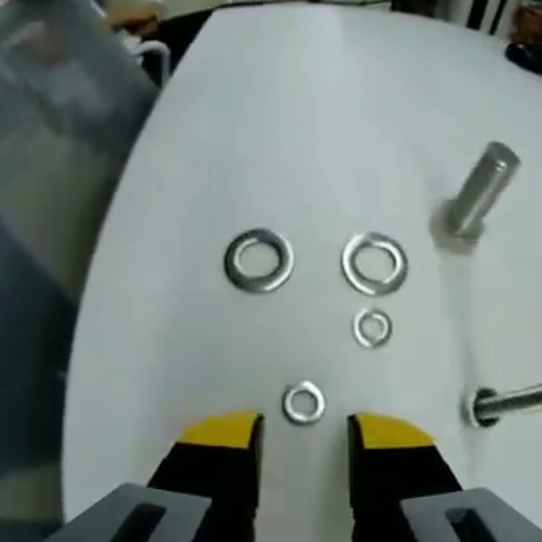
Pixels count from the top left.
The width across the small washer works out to 1.8 centimeters.
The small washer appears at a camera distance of 13.8 centimeters.
